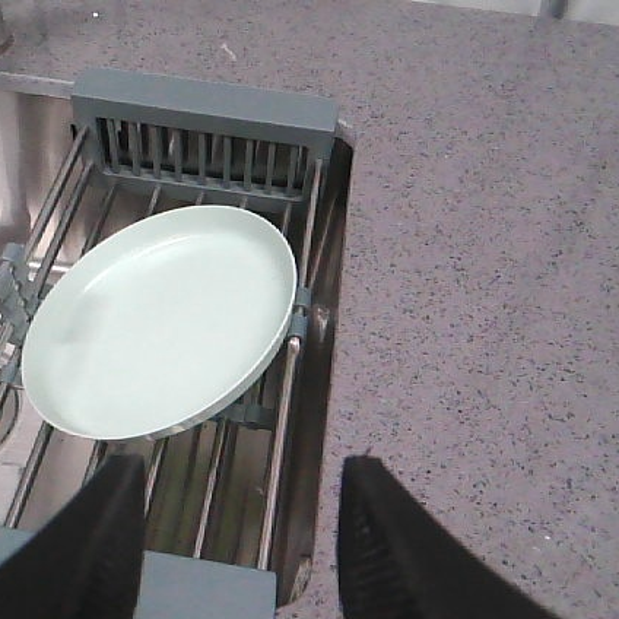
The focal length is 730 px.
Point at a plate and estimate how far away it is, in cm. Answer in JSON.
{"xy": [162, 323], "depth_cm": 46.2}
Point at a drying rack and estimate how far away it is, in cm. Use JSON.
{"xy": [197, 132], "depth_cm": 53.2}
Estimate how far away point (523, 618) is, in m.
0.074
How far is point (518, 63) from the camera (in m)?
0.567
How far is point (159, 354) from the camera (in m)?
0.445
